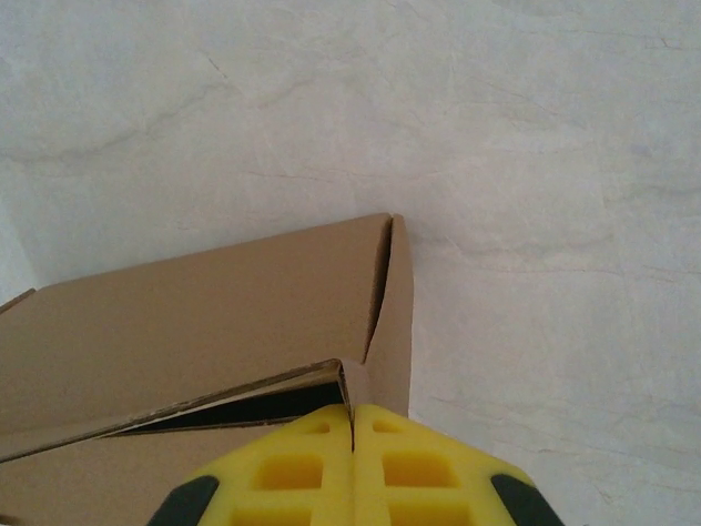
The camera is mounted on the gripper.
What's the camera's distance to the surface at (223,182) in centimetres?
About 30.5cm.
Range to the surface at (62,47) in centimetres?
About 30.7cm.
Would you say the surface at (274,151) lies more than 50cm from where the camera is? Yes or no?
No.
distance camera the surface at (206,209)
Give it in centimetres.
About 31.0cm.
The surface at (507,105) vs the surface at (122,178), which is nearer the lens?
The surface at (507,105).
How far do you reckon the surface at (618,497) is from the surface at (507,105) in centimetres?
About 27.1cm.
